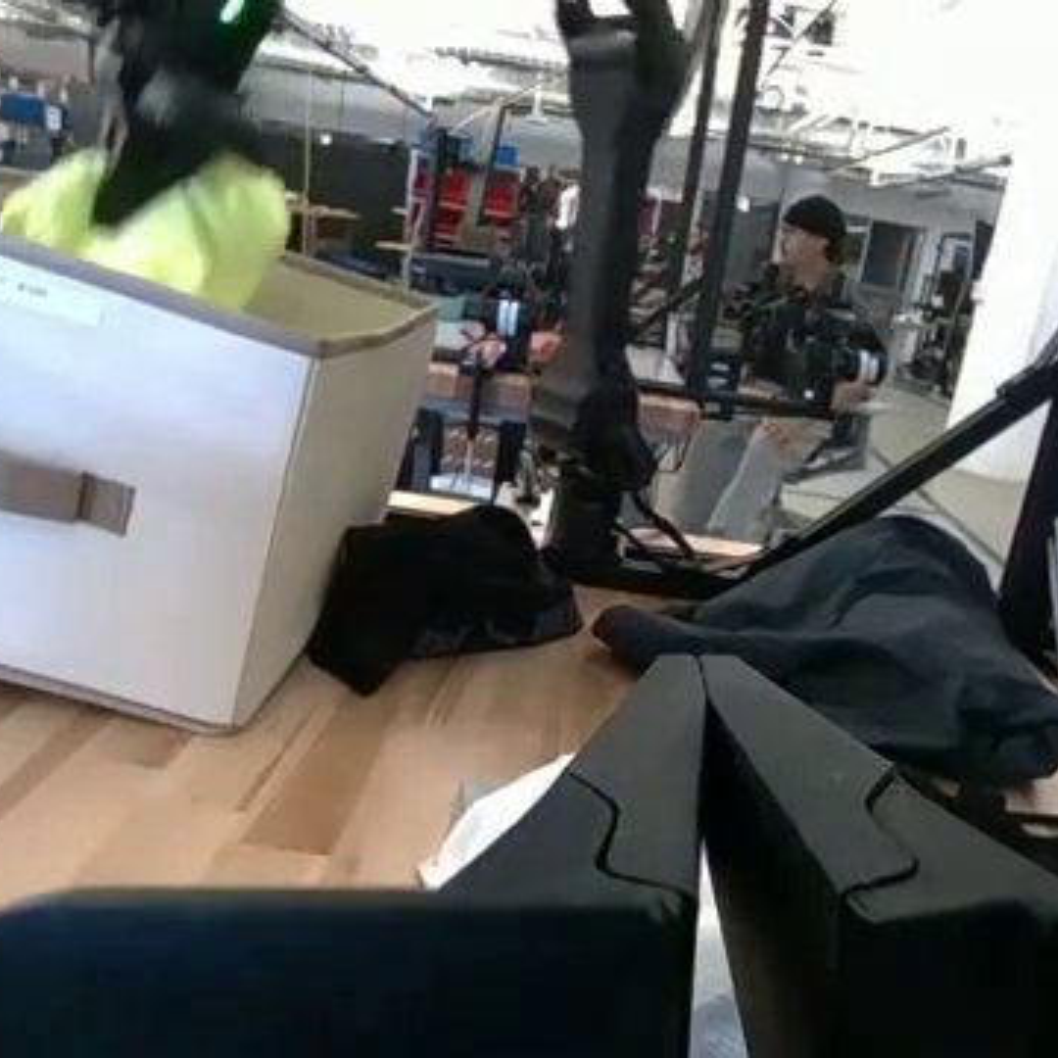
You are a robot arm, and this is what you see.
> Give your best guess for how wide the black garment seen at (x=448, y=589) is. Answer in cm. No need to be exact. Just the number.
9
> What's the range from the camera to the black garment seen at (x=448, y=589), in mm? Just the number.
615
